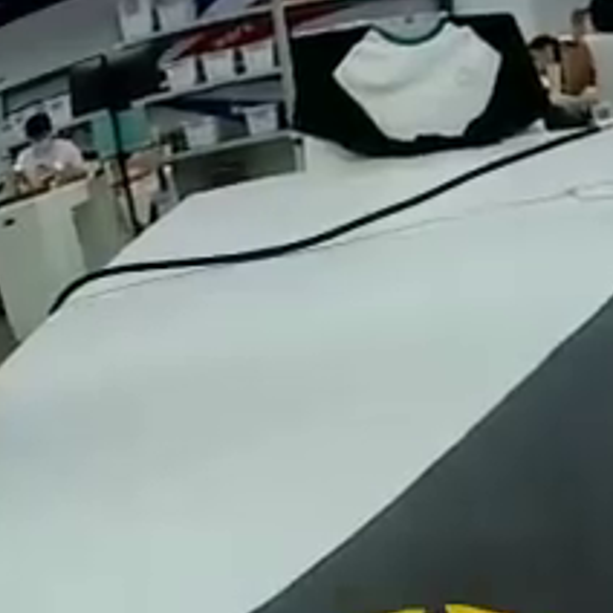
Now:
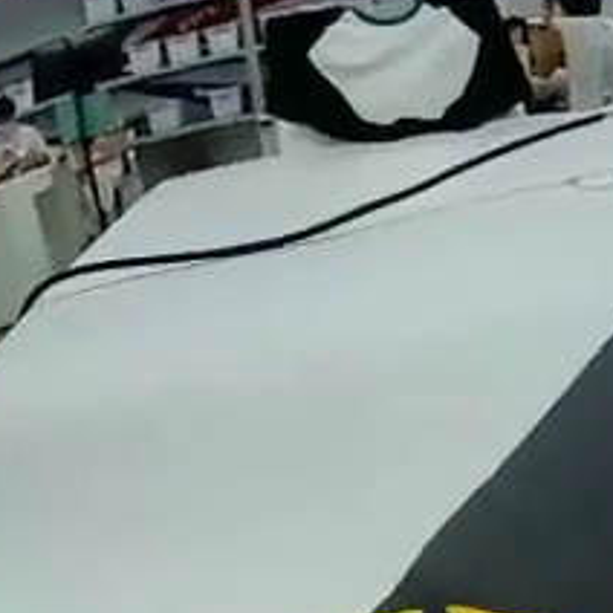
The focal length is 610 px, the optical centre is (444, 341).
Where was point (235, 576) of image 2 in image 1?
[209, 519]
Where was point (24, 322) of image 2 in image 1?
[51, 320]
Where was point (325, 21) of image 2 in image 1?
[351, 40]
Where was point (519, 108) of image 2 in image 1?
[538, 124]
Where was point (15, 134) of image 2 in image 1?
[53, 148]
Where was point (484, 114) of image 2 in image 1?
[505, 130]
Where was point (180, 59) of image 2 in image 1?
[216, 75]
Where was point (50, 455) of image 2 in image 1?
[68, 427]
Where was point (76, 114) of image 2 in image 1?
[113, 129]
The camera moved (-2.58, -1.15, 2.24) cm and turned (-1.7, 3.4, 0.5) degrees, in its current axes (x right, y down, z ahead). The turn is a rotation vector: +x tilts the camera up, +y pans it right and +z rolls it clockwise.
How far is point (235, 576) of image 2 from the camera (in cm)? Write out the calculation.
Same point in image 1: (209, 519)
Lens distortion: too large to triangulate
Depth by eye: about 14.0 cm
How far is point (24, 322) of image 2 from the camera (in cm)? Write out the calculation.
Same point in image 1: (51, 320)
Lens distortion: too large to triangulate
Depth by eye: about 34.8 cm
